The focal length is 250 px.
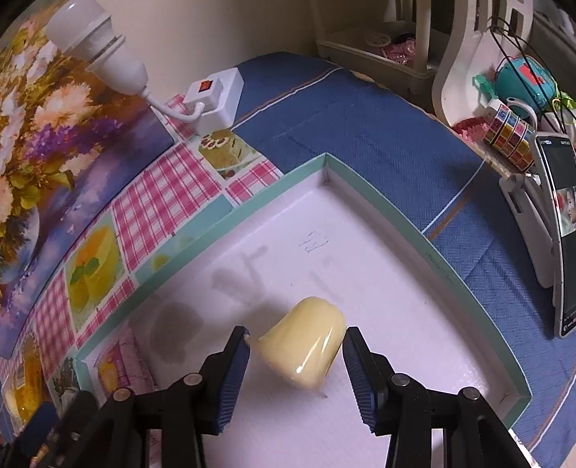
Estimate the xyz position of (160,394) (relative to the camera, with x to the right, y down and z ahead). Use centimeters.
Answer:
(-4.6, 5.5, 6.5)

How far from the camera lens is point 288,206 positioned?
0.640 feet

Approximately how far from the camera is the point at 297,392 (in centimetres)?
13.3

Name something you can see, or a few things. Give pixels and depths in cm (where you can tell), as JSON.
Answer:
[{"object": "power strip", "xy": [216, 95], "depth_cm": 23.9}, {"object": "yellow jelly cup", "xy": [304, 345], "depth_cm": 9.6}, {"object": "stand", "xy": [532, 228]}, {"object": "tray", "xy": [369, 244], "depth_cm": 16.9}]

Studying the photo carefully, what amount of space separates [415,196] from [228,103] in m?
0.226

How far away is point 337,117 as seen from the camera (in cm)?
23.9

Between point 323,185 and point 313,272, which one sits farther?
point 323,185

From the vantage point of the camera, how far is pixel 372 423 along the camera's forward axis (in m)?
0.059

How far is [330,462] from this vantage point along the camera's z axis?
106 mm

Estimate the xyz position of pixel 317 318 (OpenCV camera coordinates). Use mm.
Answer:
(13, 37, 105)

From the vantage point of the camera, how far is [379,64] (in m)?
0.293

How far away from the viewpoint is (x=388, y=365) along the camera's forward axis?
0.078m

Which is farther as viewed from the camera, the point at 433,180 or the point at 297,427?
the point at 433,180

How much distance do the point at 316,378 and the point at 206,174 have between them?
21.1cm

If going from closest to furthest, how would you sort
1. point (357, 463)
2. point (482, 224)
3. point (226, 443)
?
point (357, 463) < point (226, 443) < point (482, 224)

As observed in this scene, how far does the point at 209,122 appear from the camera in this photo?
0.259 metres

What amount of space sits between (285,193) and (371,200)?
64 mm

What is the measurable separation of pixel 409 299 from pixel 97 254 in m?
0.319
